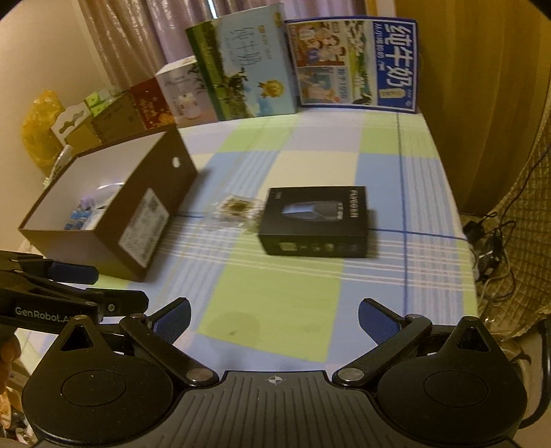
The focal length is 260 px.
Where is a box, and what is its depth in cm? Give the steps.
Location: (307, 221)
Opposite edges: (261, 221), (367, 221)
Size in pixels = 367 − 261 = 106 px
Actual size ≈ 12.1 cm
Depth = focal length × actual size / size in pixels = 260 × 12.1 / 106 = 29.7 cm
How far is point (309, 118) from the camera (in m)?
0.526
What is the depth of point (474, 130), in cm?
51.8
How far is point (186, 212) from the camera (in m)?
0.410
